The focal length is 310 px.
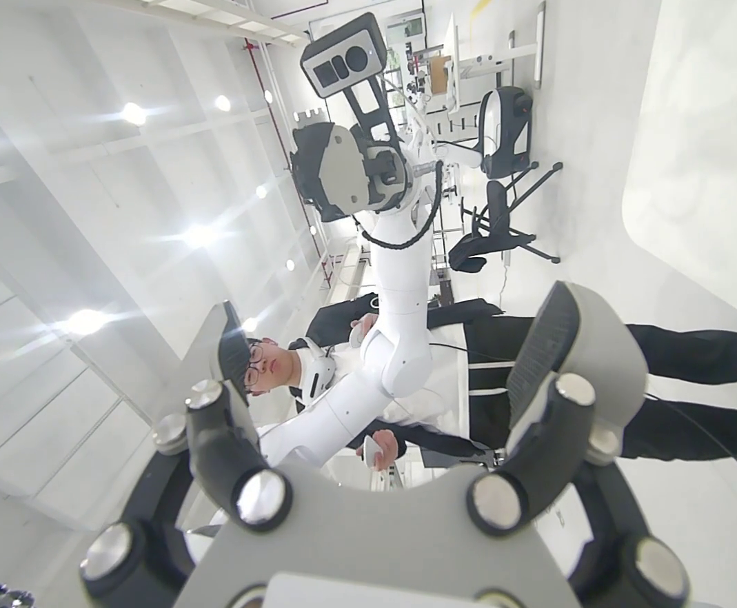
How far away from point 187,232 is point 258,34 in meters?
3.96

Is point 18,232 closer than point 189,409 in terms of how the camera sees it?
No

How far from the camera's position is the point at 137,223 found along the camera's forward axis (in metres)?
3.30

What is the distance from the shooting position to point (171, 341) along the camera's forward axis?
11.794 ft

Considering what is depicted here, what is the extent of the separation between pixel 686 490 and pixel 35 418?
13.919 feet

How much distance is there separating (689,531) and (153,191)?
4844 mm

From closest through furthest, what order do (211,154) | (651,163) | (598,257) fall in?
1. (651,163)
2. (598,257)
3. (211,154)

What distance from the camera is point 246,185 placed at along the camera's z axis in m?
4.74

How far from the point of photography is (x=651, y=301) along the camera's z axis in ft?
4.32

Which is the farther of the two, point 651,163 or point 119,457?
point 119,457

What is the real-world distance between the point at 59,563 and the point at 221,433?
4407 mm

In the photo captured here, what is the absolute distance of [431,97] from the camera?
7.704ft

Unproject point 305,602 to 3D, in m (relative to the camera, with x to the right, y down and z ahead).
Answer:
(-0.009, 0.045, 0.051)

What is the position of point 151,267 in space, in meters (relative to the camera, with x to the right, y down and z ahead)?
(-2.341, -0.409, 3.415)

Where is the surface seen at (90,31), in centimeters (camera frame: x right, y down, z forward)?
(-275.6, -272.2, 297.7)

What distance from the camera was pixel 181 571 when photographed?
0.222 feet

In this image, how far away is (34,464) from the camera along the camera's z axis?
8.776 feet

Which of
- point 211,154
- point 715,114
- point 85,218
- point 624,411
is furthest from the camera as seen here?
point 211,154

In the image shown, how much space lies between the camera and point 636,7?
43.52 inches

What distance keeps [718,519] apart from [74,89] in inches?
206.15

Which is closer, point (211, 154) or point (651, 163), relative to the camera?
point (651, 163)

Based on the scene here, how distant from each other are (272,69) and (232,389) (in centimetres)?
720.0

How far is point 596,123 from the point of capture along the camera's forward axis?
148.6cm
